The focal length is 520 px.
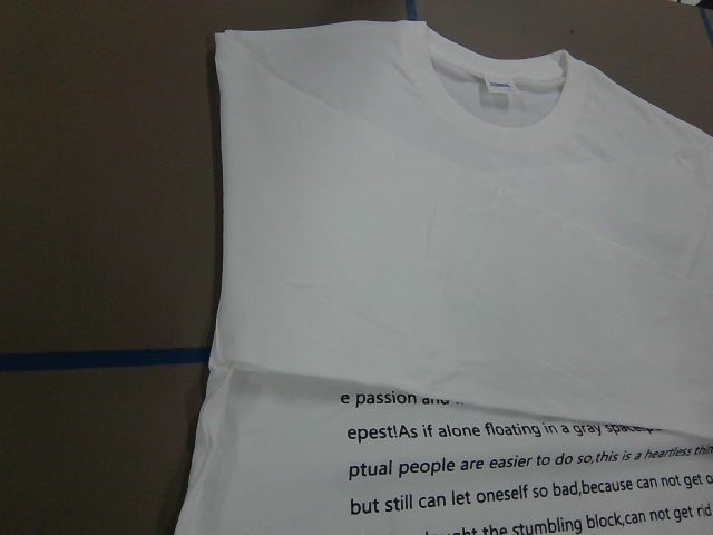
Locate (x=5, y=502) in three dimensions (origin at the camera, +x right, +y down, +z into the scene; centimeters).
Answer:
(-18.5, 12.1, 26.9)

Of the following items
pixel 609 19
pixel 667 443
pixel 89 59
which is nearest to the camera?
pixel 89 59

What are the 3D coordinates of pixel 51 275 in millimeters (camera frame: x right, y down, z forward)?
(-184, 3, 312)

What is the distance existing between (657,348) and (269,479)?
13.08 inches

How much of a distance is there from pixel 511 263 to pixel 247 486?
256mm

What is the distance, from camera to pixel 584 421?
15.21 inches

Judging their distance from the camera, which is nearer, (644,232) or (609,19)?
(644,232)

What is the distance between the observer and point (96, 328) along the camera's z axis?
0.31 m

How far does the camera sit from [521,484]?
35.7 centimetres

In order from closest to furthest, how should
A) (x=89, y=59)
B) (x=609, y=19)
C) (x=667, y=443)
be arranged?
(x=89, y=59) < (x=667, y=443) < (x=609, y=19)

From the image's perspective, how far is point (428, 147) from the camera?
431 mm

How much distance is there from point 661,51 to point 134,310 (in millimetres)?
604

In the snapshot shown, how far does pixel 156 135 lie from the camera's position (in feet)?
1.19

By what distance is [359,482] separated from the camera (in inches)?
12.76

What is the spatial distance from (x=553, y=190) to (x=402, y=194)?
0.14 m

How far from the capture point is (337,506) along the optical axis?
0.32 m

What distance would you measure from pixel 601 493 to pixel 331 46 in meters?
0.41

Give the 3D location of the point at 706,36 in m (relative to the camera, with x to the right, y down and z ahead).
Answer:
(0.417, -0.280, 0.613)

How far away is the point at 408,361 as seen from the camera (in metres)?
0.36

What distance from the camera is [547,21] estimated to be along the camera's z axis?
1.747ft

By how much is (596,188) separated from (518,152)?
3.23 inches

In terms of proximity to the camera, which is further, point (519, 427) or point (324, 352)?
point (519, 427)
